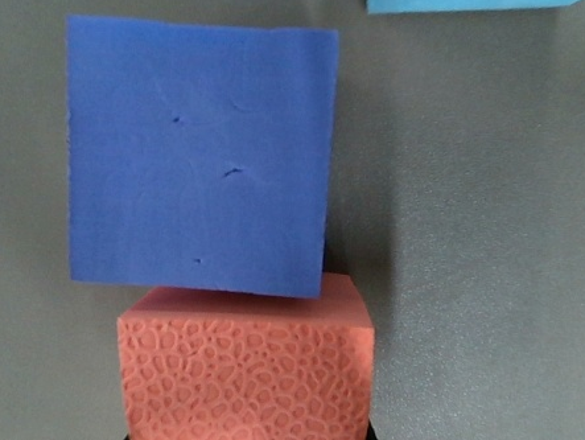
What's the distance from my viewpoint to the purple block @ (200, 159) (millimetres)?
113 millimetres.
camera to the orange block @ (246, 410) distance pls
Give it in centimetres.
11.8 centimetres.
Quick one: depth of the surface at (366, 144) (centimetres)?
17.0 centimetres.
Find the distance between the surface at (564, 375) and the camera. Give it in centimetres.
17.6 centimetres.
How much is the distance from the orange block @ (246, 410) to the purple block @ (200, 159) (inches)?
2.3 inches.
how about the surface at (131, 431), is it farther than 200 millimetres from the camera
No.
